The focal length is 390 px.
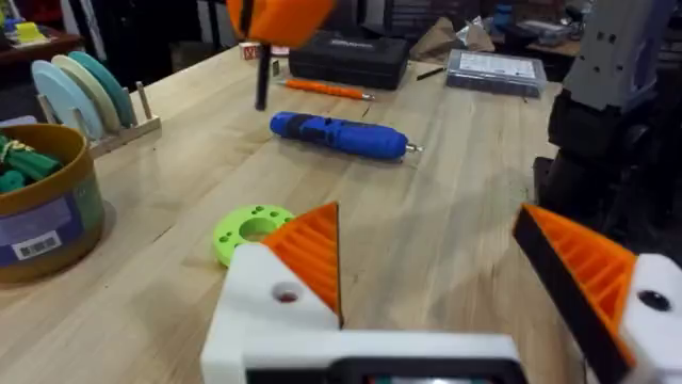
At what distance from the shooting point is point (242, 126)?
625mm

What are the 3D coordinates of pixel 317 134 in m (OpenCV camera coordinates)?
(-0.030, -0.088, 0.559)

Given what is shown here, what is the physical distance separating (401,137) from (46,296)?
427 mm

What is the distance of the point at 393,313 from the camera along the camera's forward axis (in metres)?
0.344

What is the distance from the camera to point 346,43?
832 mm

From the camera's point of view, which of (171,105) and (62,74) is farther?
(171,105)

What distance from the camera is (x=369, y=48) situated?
2.650 feet

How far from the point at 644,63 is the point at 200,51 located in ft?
7.503

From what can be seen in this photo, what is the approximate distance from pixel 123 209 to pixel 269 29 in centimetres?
39.2

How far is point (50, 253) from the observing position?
34.6 centimetres

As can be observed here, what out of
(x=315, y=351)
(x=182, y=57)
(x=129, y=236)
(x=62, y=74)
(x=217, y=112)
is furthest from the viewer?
(x=182, y=57)

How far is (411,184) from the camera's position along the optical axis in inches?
20.09

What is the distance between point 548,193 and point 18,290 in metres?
0.553

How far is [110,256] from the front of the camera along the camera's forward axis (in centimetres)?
38.5

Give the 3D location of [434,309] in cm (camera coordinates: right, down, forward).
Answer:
(8.7, 10.2, 34.9)

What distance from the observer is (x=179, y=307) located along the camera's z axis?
13.36 inches

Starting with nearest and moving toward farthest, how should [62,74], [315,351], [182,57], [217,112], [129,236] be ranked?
[315,351] < [129,236] < [62,74] < [217,112] < [182,57]

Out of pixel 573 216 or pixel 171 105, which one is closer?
pixel 573 216

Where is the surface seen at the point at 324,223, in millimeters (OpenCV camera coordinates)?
(-6, 12, 173)

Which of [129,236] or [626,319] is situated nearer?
[626,319]

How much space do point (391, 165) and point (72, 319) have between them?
0.398 m

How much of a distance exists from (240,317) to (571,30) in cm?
178.9

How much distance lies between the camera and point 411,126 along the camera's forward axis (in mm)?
650
